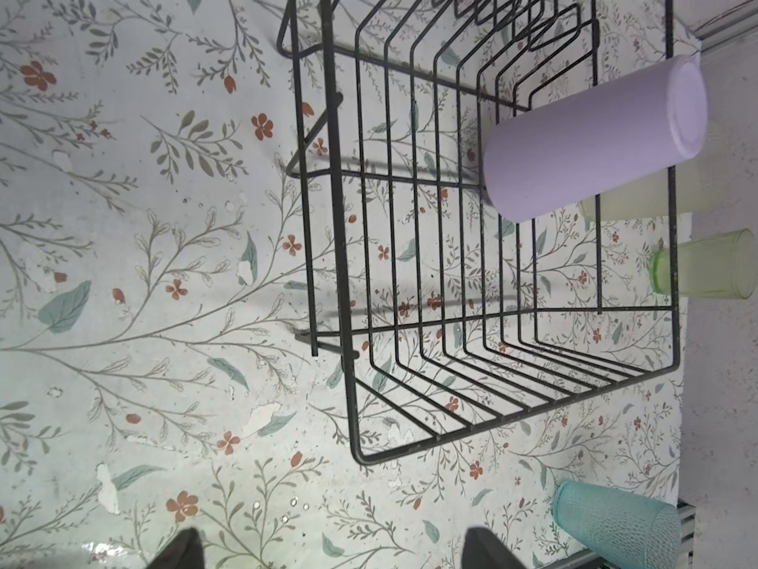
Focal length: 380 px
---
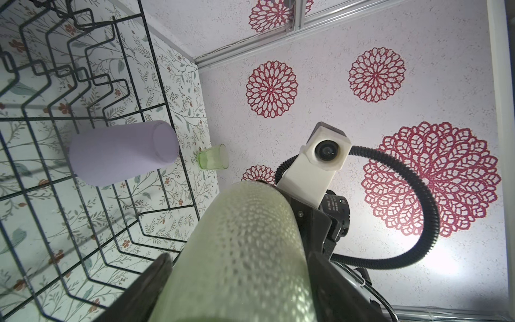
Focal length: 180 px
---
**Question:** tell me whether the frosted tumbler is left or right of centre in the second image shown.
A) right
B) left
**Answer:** B

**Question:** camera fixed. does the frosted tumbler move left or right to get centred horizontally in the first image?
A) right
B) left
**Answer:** B

